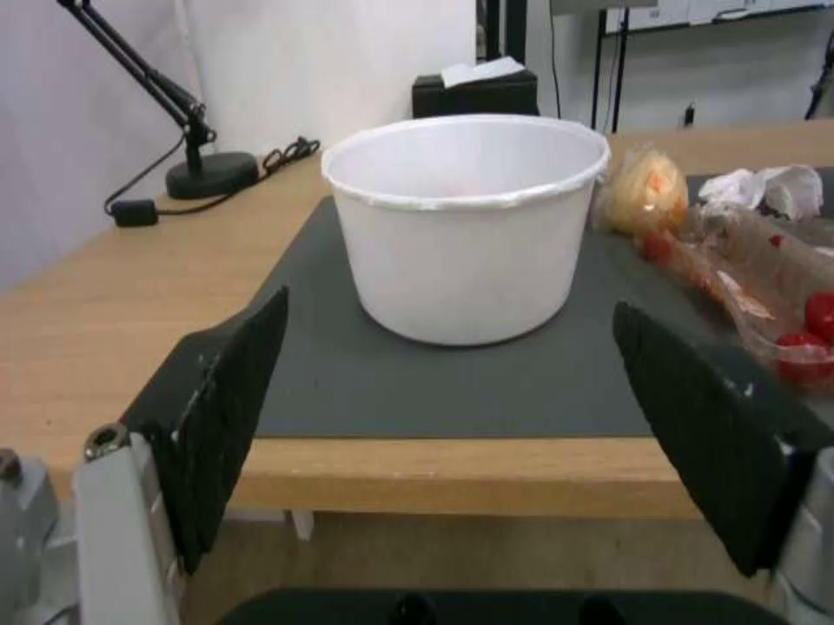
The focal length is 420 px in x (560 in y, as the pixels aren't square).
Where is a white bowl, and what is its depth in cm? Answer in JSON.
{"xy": [469, 226], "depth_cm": 25.4}
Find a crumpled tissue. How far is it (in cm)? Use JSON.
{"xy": [765, 190], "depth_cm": 43.5}
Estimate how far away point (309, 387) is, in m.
0.292
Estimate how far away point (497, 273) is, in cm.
27.3
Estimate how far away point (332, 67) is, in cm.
79.2
